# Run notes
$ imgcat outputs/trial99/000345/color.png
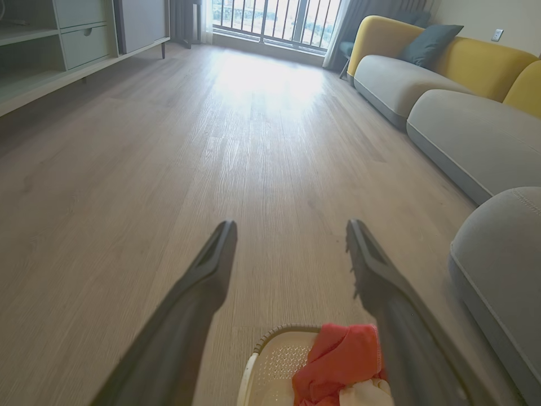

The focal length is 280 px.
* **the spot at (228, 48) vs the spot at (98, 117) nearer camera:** spot at (98, 117)
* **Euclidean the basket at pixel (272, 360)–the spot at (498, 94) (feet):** 7
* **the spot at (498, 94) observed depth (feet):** 5
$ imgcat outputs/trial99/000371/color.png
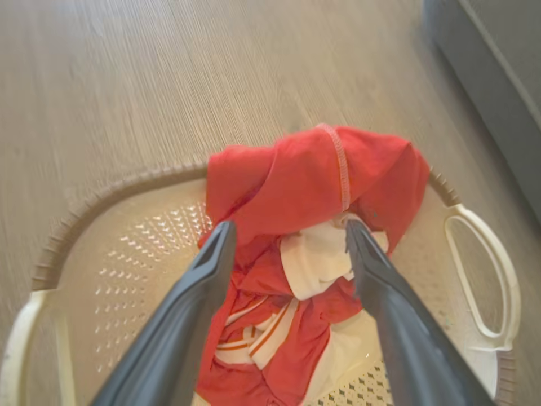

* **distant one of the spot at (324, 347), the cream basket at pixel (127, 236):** spot at (324, 347)
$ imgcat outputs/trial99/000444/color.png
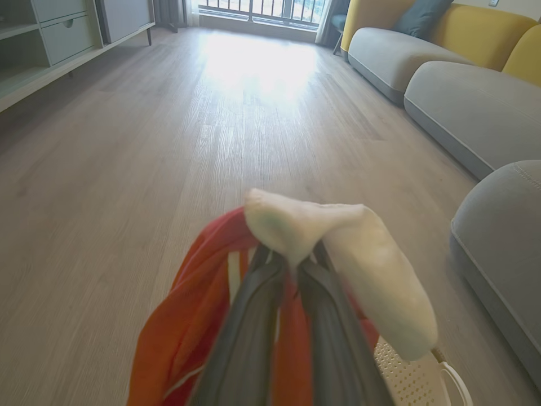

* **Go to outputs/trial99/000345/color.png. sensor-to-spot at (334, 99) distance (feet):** 7
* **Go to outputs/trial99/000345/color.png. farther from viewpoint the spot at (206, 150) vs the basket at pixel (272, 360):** spot at (206, 150)
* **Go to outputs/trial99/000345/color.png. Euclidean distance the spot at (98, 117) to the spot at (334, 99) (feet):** 5
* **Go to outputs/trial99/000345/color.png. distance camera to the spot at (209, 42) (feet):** 10
